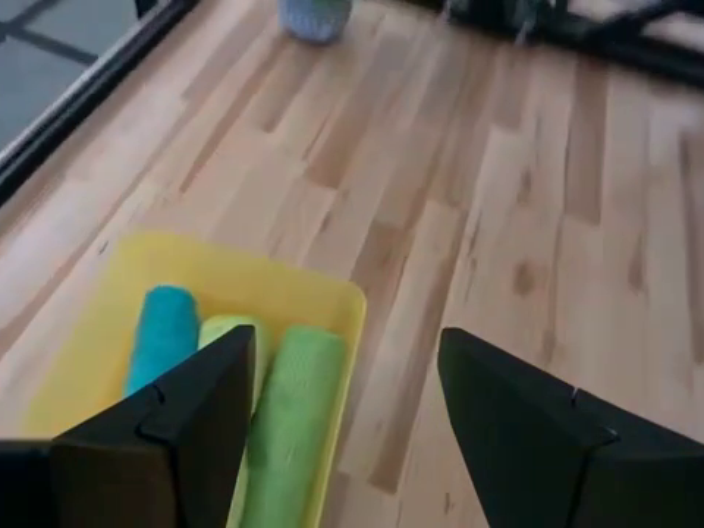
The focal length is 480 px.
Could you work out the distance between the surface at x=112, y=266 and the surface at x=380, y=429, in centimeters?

23.6

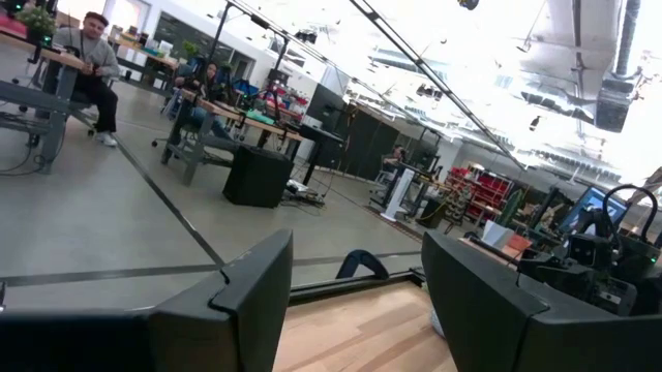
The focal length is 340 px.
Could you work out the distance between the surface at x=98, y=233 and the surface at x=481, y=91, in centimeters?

465.5

